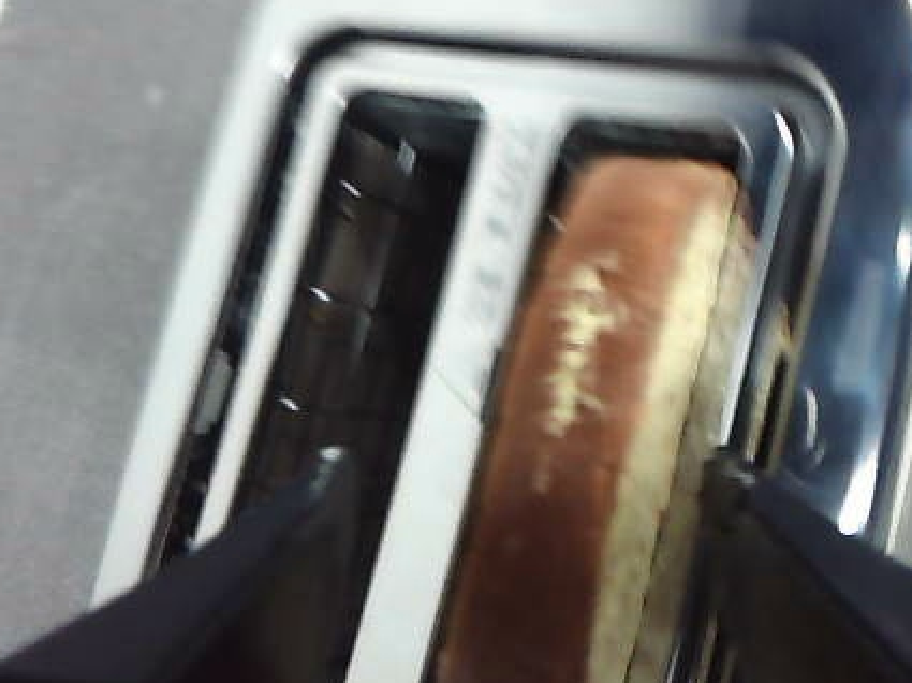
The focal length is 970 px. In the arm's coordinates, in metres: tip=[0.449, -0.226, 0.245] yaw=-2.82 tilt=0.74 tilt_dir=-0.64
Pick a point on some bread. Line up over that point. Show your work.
Bread: at (586, 477)
Going straight down, the gripper lands at: (530, 481)
Offset right in the image: about 0.010 m
Offset up in the image: about 0.000 m
Image right, in the arm's axes = (cos(yaw), sin(yaw)) = (cos(-2.82), sin(-2.82)) = (-0.949, -0.316)
Image up, in the arm's axes = (-sin(yaw), cos(yaw)) = (0.316, -0.949)
Move = offset right * image right + offset up * image up = 0.010 * (-0.949, -0.316) + 0.000 * (0.316, -0.949) = (-0.009, -0.003) m
Goal = tip + move = (0.449, -0.226) + (-0.009, -0.003) = (0.440, -0.229) m
Length of the move = sqrt((-0.009)^2 + (-0.003)^2) = 0.009 m
Lined up already (within 0.02 m)? 0.009 < 0.02, so yes
